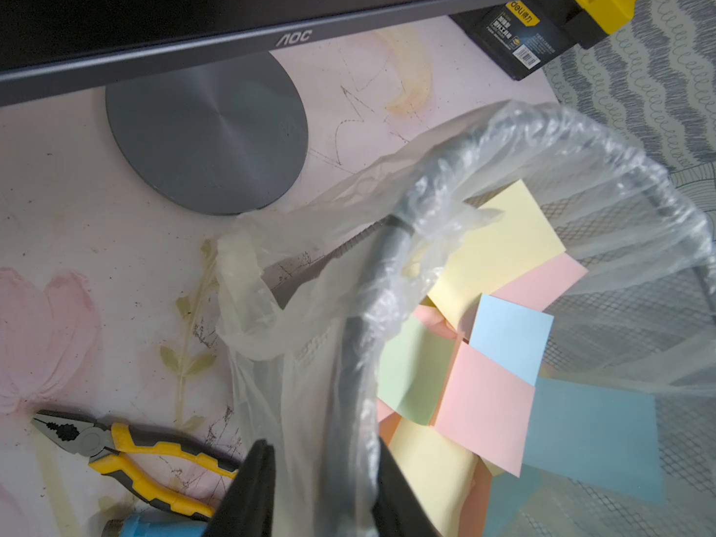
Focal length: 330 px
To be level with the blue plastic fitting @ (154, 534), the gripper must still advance 8.0 centimetres.
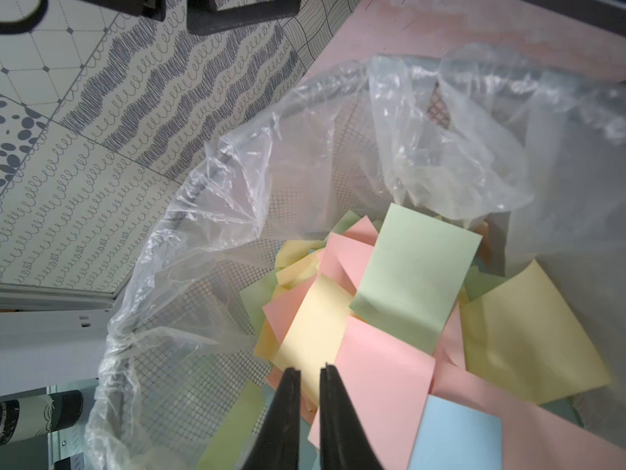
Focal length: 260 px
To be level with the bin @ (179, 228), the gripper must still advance 7.0 centimetres.
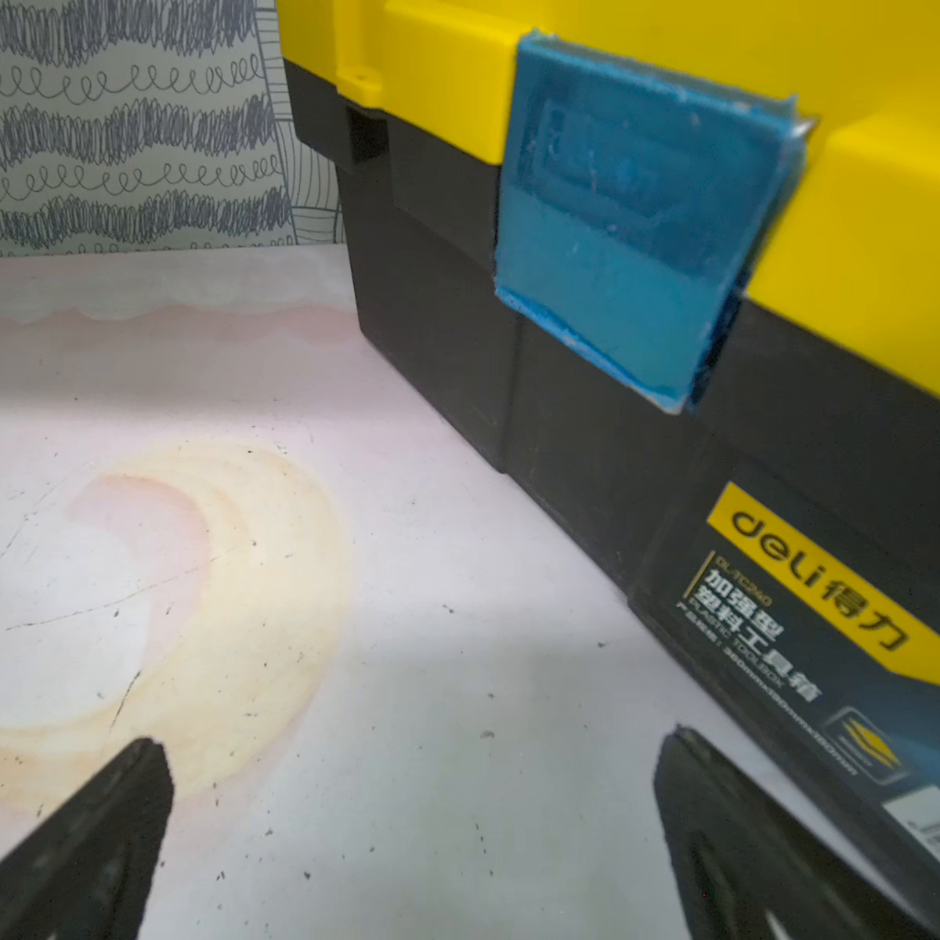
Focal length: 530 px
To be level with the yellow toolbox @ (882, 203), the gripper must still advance 1.8 centimetres.
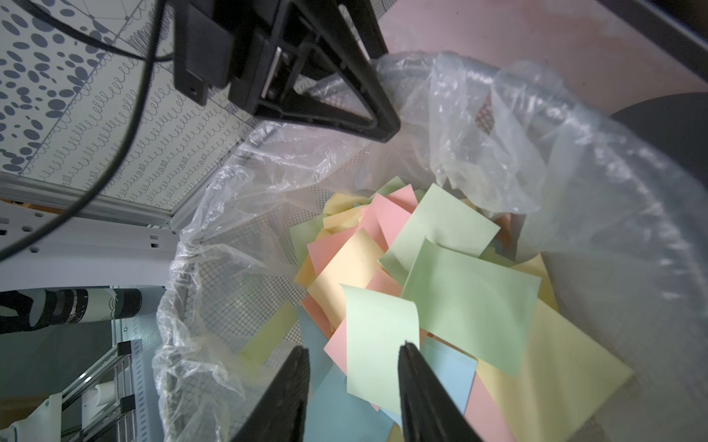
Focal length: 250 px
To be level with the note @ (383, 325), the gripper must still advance 4.6 centimetres.
